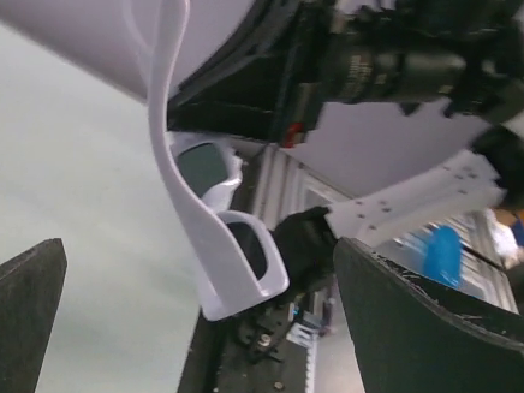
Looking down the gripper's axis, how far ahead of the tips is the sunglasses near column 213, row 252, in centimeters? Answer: 2.8
